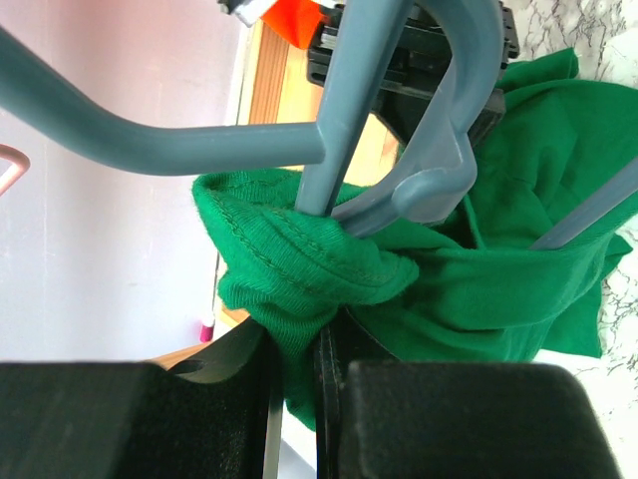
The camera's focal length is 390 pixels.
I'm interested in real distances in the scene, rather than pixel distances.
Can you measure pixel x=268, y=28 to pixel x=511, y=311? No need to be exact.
450 mm

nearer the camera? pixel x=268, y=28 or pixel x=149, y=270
pixel x=268, y=28

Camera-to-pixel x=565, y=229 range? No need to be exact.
129 mm

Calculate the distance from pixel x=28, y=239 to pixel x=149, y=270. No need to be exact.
168 mm

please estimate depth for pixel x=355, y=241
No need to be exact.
99 mm

